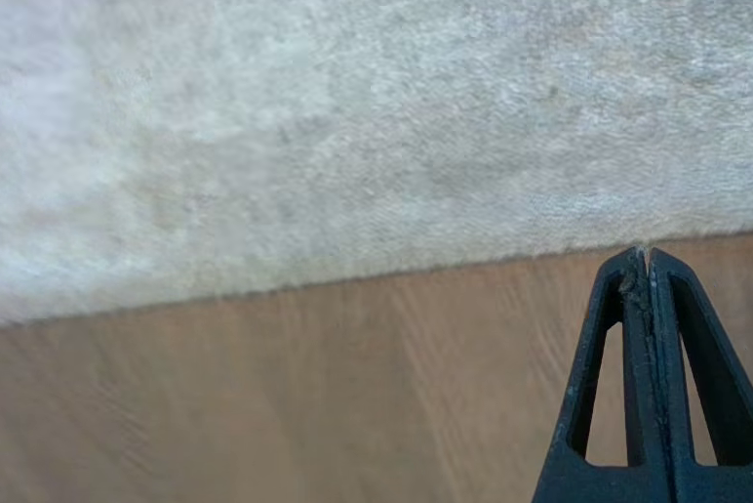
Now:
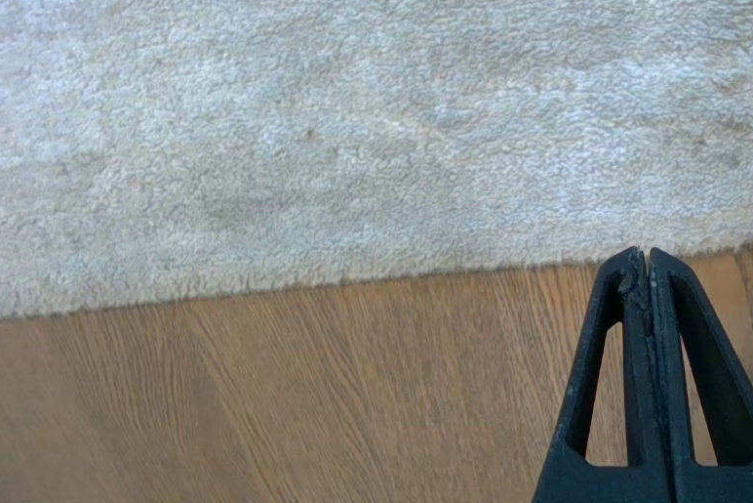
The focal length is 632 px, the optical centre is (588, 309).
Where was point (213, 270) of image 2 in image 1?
[430, 241]
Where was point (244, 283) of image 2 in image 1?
[461, 255]
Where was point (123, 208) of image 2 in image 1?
[342, 178]
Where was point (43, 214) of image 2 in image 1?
[257, 186]
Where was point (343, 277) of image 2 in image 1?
[569, 246]
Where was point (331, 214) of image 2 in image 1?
[565, 178]
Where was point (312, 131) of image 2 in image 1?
[556, 89]
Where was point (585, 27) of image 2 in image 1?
out of view
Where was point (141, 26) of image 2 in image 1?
out of view
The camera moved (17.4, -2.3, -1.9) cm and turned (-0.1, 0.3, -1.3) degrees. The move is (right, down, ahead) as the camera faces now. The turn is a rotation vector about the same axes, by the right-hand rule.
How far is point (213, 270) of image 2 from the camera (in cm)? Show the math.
In image 1: (430, 241)
Lens distortion: small
Corrected for the turn = (430, 241) rotated by (0.1, -0.3, 1.3) degrees = (428, 236)
Disparity in x = 428 - 213 = 215 px
Pixels from centre = 428 - 588 = -160 px
Depth = (focal length * move right - pixels from centre * move ahead) / disparity = (632 * 17.4 - (-160) * (-1.9)) / 215 = (10996.8 - 304) / 215 = 10692.8 / 215 = 49.7 cm
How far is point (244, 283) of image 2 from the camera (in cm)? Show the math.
In image 1: (461, 255)
Lens distortion: small
Corrected for the turn = (461, 255) rotated by (0.1, -0.3, 1.3) degrees = (459, 251)
Disparity in x = 459 - 244 = 215 px
Pixels from centre = 459 - 588 = -129 px
Depth = (focal length * move right - pixels from centre * move ahead) / disparity = (632 * 17.4 - (-129) * (-1.9)) / 215 = (10996.8 - 245.1) / 215 = 10751.7 / 215 = 50.0 cm
